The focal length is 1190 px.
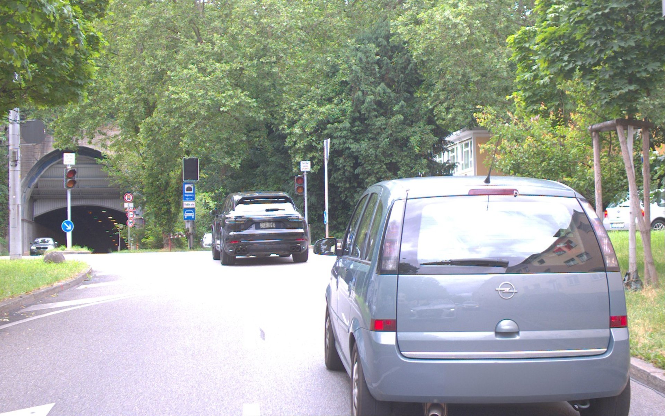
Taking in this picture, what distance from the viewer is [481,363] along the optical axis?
20.2ft

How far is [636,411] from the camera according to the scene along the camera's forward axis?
628 centimetres

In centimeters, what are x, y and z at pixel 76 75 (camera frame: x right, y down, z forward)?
(-514, -259, 2406)

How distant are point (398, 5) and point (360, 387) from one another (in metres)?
47.0

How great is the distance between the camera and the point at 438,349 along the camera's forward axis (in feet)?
20.6

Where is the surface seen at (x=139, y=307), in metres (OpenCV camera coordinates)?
(-2.53, 1.37, 15.79)

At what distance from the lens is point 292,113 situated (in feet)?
165

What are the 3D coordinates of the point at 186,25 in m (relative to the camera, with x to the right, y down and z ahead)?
(-6.38, -7.83, 52.54)

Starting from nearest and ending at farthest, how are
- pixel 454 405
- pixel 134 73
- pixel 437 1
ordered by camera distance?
pixel 454 405 < pixel 437 1 < pixel 134 73

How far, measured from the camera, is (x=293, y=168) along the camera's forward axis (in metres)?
51.5

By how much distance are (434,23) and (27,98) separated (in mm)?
24177

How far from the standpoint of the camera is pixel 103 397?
352 inches

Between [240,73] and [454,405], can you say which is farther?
[240,73]

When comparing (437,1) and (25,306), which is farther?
(437,1)

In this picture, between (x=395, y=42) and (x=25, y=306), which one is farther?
(x=395, y=42)

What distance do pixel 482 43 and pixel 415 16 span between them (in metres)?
4.56

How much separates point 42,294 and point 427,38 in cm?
3176

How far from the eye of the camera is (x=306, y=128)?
48941mm

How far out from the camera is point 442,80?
4861 centimetres

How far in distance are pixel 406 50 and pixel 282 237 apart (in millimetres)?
25135

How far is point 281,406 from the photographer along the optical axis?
8.44m

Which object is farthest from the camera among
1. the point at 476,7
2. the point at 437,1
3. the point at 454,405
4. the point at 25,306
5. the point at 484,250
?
the point at 437,1

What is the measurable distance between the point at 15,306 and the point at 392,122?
32.9 m
